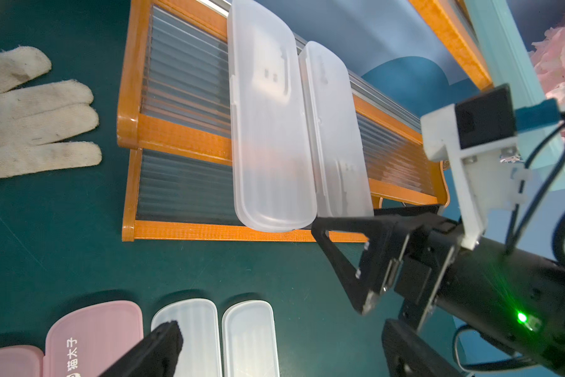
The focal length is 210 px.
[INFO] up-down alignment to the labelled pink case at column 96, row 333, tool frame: Down by 10.9 cm
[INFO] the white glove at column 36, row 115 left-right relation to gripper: Left
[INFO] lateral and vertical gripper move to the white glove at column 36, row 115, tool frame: Left by 25.9 cm, up by 6.7 cm
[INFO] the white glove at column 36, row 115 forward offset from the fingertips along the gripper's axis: 17.7 cm
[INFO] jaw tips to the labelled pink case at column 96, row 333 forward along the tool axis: 6.9 cm
